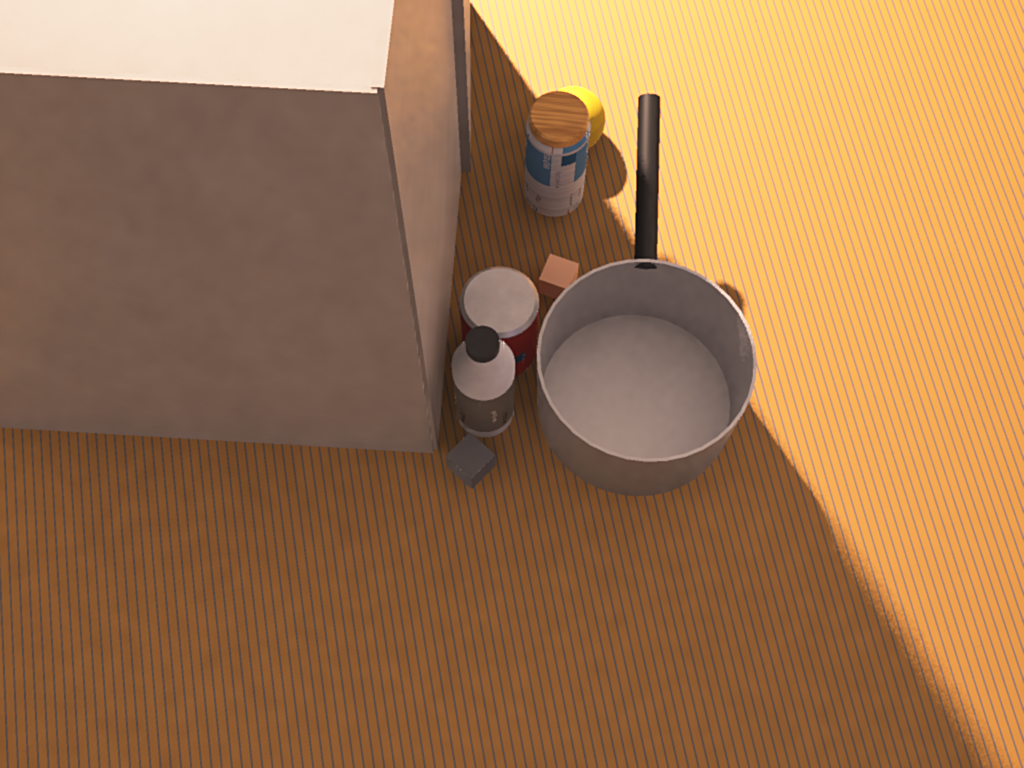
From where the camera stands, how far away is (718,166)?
1363mm

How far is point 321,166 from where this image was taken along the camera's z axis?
0.76 metres

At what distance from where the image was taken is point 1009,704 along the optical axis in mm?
1155

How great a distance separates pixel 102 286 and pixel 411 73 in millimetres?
292

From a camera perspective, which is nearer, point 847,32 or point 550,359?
point 550,359

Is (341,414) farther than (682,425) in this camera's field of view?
No

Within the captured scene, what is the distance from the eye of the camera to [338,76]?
0.69 m

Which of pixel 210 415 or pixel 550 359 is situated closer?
pixel 210 415

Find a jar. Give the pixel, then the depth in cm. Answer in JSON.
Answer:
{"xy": [556, 153], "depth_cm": 121.9}

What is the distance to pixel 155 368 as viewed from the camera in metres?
1.08

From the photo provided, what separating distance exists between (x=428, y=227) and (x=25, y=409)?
46.0cm

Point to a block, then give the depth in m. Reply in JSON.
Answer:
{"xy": [470, 460], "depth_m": 1.202}

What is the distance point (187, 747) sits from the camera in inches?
44.72

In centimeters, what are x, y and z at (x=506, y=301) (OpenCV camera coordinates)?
(-0.5, -7.7, 118.0)

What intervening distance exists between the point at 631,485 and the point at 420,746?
1.001ft

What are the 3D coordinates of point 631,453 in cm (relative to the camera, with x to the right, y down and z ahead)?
(11.6, 6.8, 123.7)

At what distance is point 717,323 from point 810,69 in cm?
36.9

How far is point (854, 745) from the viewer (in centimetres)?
114.0

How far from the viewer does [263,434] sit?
1.22 m
